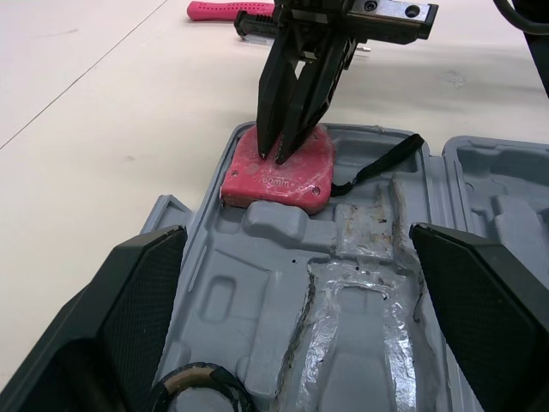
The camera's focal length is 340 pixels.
Who's closer to the camera, the surface at (417, 308) or the tape measure @ (279, 177)? The surface at (417, 308)
Depth of the surface at (38, 323) from the viewer? 0.171 metres
Please tell me the depth of the surface at (515, 172) as seen from the camera. 0.191 metres
The surface at (202, 318) closer than the surface at (352, 169)? Yes
the depth at the surface at (230, 253)? 0.173 metres
Range to the surface at (378, 385)? 0.130 metres
